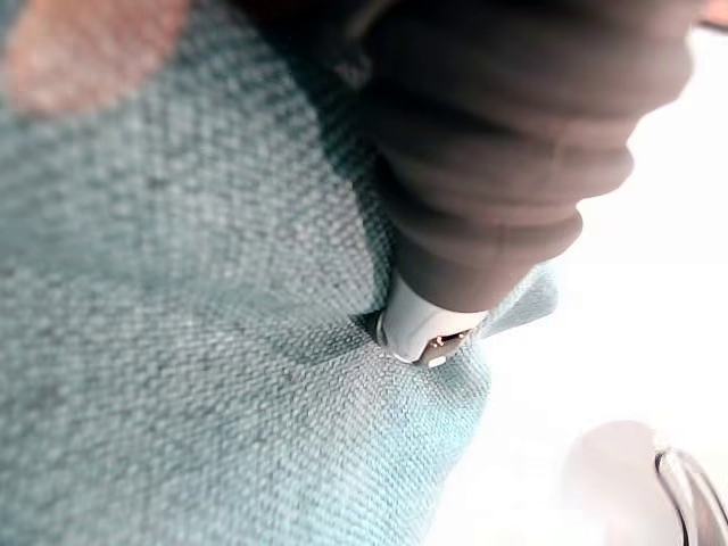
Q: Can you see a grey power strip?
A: nope
Q: distance from camera to the spot at pixel (302, 242)? Give it in centimetres. Round it.
A: 7 centimetres
Q: How far into the scene is the teal weave at (171, 341), counting from the camera? Give it in centimetres. Round it.
A: 7 centimetres
Q: Say the depth of the spot at pixel (16, 180). Give it in centimetres. Round it.
A: 5 centimetres
